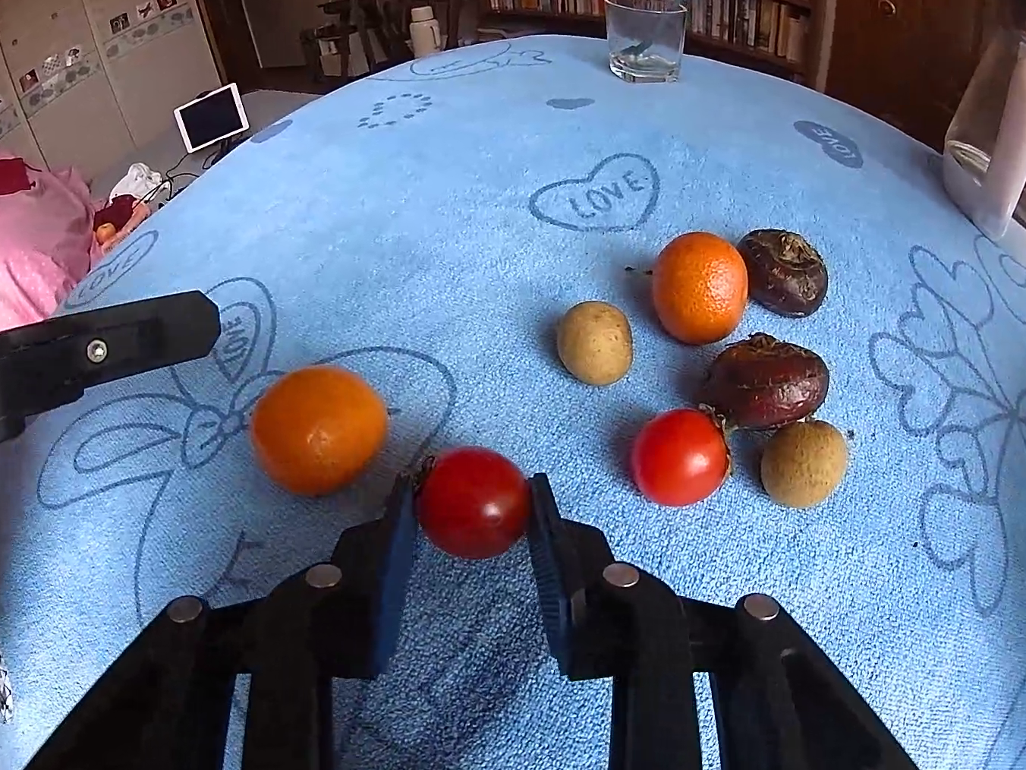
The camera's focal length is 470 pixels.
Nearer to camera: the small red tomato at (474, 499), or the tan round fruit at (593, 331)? the small red tomato
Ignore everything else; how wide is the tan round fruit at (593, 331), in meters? 0.024 meters
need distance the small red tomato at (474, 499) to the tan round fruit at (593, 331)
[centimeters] 6.4 centimeters
